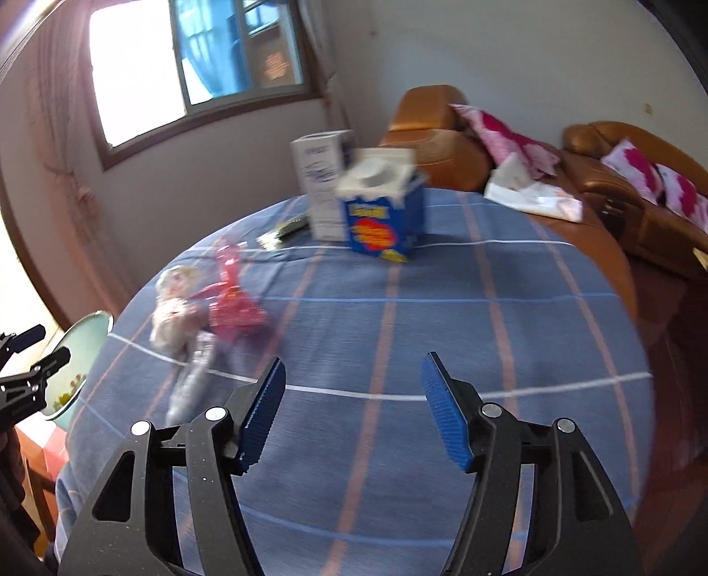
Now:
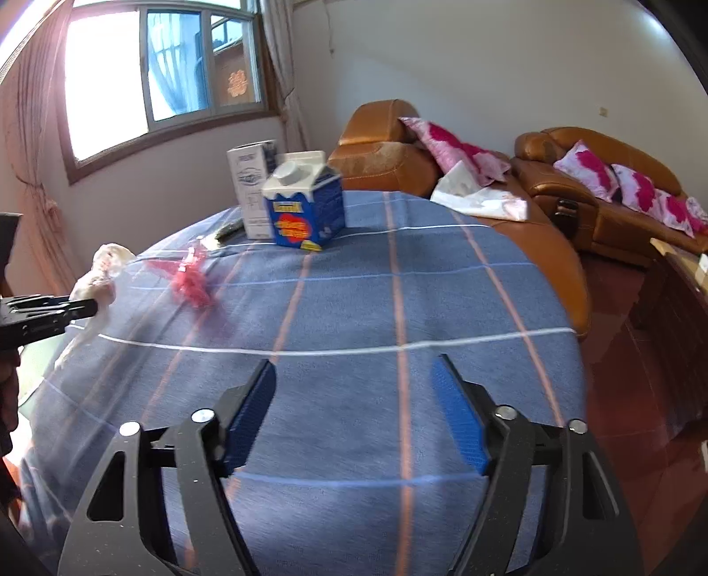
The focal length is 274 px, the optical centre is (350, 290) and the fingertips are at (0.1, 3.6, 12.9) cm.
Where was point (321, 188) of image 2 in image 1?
[411, 193]
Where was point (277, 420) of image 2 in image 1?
[385, 478]
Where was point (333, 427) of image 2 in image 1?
[446, 485]
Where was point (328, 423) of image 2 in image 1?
[441, 481]
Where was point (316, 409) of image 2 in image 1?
[427, 465]
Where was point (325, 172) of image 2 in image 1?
[412, 174]
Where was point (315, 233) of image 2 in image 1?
[400, 242]
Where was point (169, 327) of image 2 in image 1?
[233, 352]
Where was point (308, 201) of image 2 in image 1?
[396, 207]
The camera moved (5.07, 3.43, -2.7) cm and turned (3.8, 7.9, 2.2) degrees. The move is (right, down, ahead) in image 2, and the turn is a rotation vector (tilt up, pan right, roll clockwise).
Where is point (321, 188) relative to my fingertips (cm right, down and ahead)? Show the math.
In image 1: (411, 193)
Lens distortion: too large to triangulate
Estimated depth: about 28.8 cm
Right of the camera: about -3.2 cm
Down from the camera: about -11.4 cm
From the fingertips = (right, down, depth) - fingertips = (-3.2, -11.4, 28.8) - (0.1, 3.6, 12.9) = (-3.3, -15.0, 15.9) cm
Between the fingers? no
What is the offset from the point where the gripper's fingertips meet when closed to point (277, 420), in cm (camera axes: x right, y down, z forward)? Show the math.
In image 1: (385, 478)
Lens distortion: too large to triangulate
Estimated depth: about 14.6 cm
Right of the camera: about -4.3 cm
Down from the camera: about 7.7 cm
From the fingertips = (right, down, depth) - fingertips = (-4.3, 7.7, 14.6) - (0.1, 3.6, 12.9) = (-4.4, 4.1, 1.7) cm
Between the fingers? no
